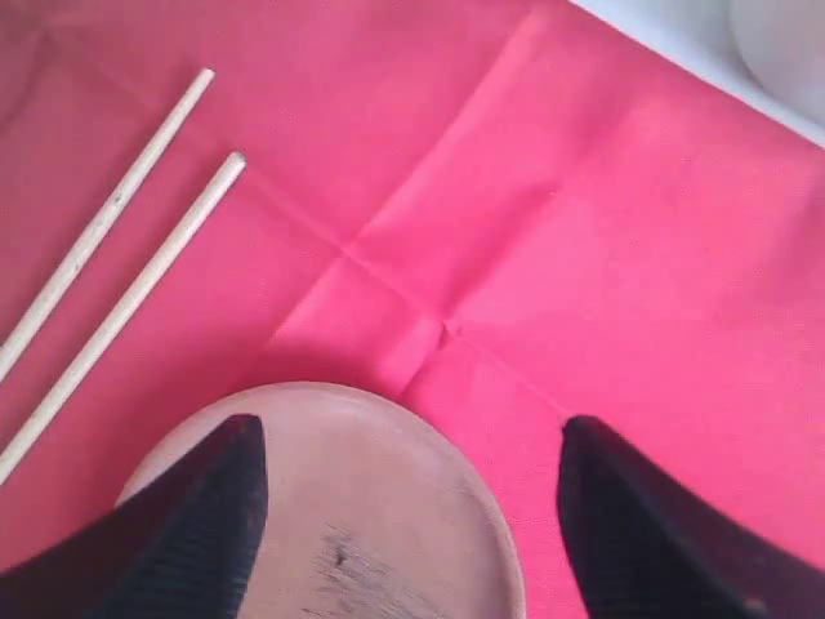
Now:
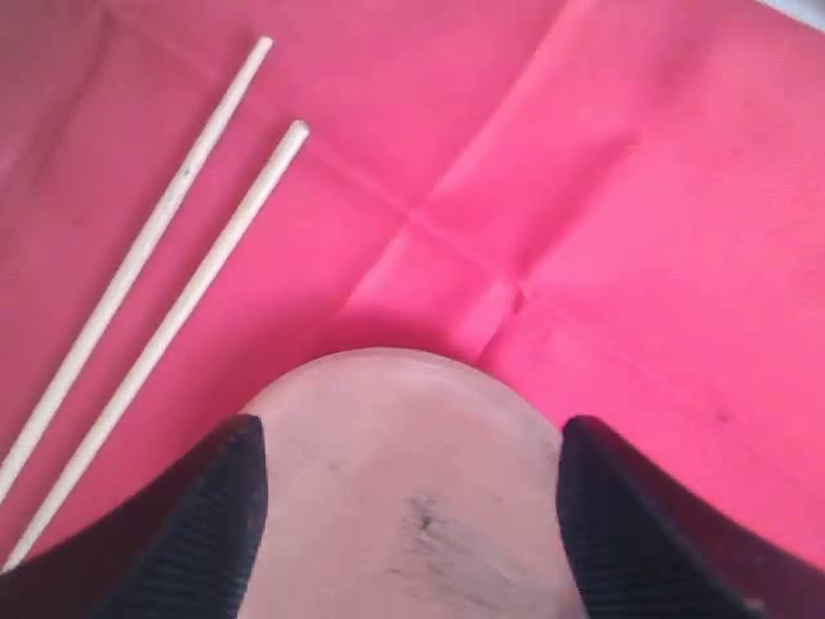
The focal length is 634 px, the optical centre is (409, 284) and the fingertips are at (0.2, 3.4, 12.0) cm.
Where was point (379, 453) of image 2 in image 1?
[297, 487]
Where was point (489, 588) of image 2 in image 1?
out of view
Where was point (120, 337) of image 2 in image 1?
[37, 361]
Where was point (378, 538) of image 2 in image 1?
[291, 576]
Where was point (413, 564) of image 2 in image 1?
[325, 602]
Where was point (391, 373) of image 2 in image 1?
[314, 406]
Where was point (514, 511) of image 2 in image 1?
[429, 547]
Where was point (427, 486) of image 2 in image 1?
[343, 521]
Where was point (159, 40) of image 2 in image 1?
[99, 67]
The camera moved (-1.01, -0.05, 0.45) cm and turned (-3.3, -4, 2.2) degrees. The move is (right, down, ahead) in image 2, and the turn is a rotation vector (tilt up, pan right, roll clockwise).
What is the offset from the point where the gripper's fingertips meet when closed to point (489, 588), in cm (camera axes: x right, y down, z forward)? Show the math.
Same point in image 1: out of view, so can't triangulate
Estimated depth ≈ 22.1 cm
Right of the camera = (x − centre x) × depth / focal length = (489 − 409) × 22.1 / 634 = 2.8 cm
Down from the camera = (y − centre y) × depth / focal length = (588 − 284) × 22.1 / 634 = 10.6 cm
From the fingertips = (right, down, depth) − fingertips = (2.8, 10.6, 22.1) − (0.2, 3.4, 12.0) = (2.6, 7.2, 10.1) cm
Between the fingers? no
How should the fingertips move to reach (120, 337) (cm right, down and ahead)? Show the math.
Same point in image 1: (37, 361)
Lens distortion: small, but the point shifts too little to triangulate reliably
Estimated depth ≈ 26.1 cm
Right of the camera = (x − centre x) × depth / focal length = (120 − 409) × 26.1 / 634 = -11.9 cm
Down from the camera = (y − centre y) × depth / focal length = (337 − 284) × 26.1 / 634 = 2.2 cm
From the fingertips = (right, down, depth) − fingertips = (-11.9, 2.2, 26.1) − (0.2, 3.4, 12.0) = (-12.1, -1.2, 14.1) cm
Between the fingers? no
